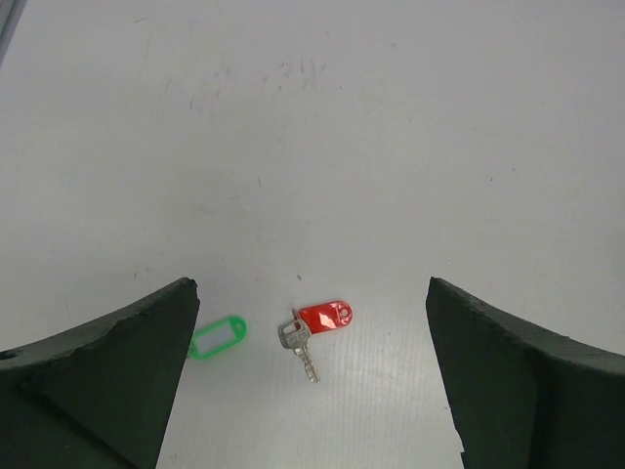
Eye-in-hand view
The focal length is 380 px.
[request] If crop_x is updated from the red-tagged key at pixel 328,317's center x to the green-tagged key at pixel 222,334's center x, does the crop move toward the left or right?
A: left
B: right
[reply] A: left
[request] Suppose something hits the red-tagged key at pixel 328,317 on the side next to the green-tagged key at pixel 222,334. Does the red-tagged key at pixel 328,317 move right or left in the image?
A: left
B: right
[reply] B: right
